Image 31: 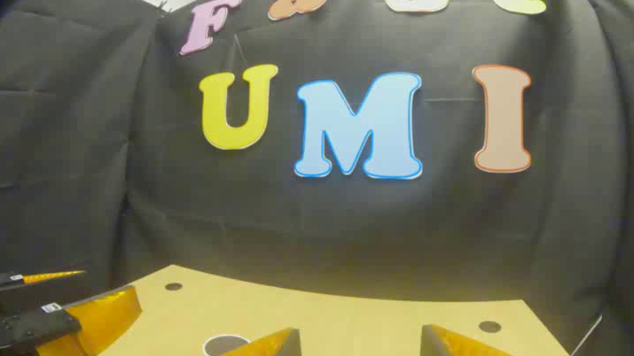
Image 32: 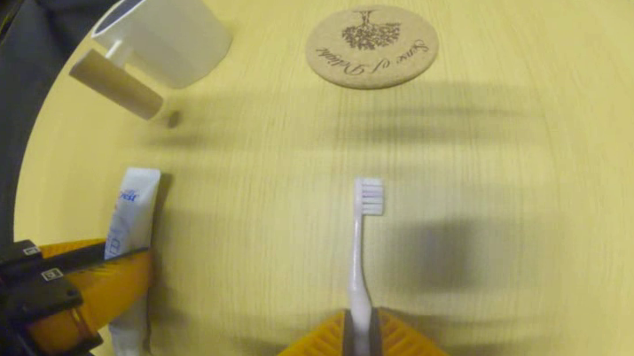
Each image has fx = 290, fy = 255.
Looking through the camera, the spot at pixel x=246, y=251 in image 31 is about 80.7 centimetres away.
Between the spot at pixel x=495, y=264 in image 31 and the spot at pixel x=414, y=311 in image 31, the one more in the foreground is the spot at pixel x=414, y=311 in image 31.
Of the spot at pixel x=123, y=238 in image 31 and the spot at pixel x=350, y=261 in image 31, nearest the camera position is the spot at pixel x=350, y=261 in image 31.
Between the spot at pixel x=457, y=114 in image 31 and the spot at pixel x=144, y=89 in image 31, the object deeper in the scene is the spot at pixel x=144, y=89 in image 31.
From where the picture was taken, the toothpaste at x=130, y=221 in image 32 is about 17.3 centimetres away.
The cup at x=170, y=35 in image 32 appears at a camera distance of 16.7 centimetres.
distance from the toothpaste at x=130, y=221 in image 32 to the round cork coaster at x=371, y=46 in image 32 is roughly 22.2 centimetres
